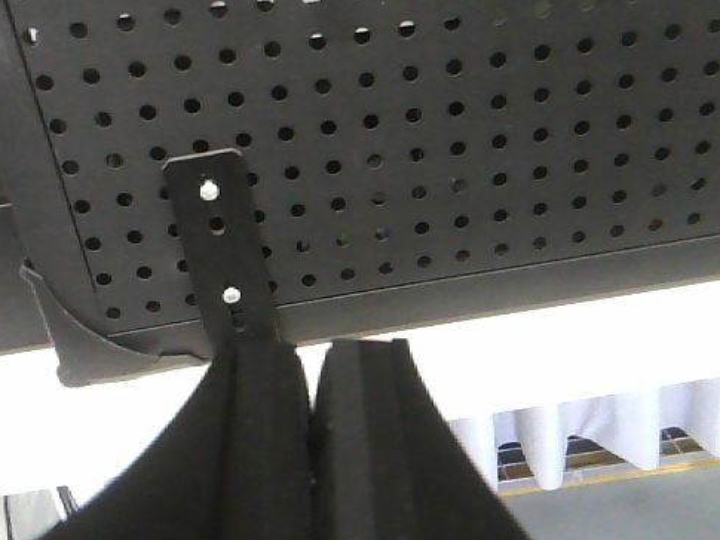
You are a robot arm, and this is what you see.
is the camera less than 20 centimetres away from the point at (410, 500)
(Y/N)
Y
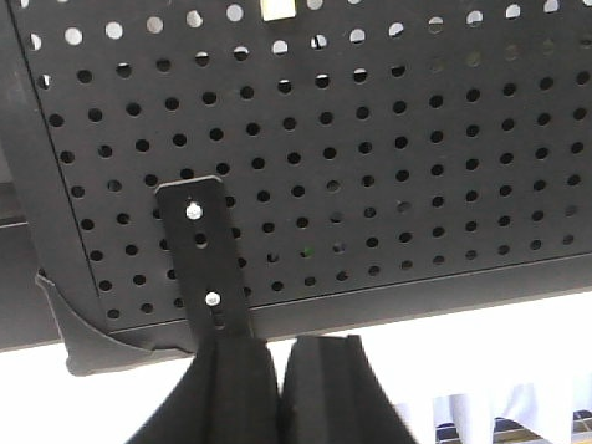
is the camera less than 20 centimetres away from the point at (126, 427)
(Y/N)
N
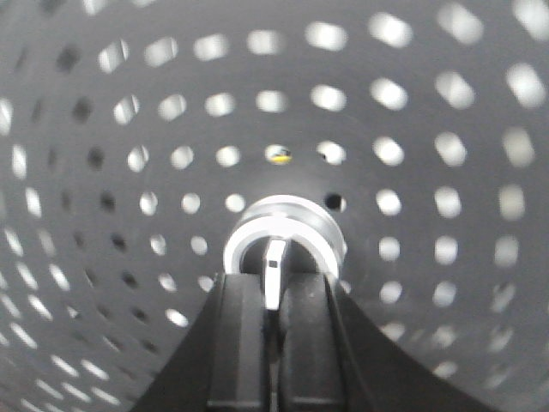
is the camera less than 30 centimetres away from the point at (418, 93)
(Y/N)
Y
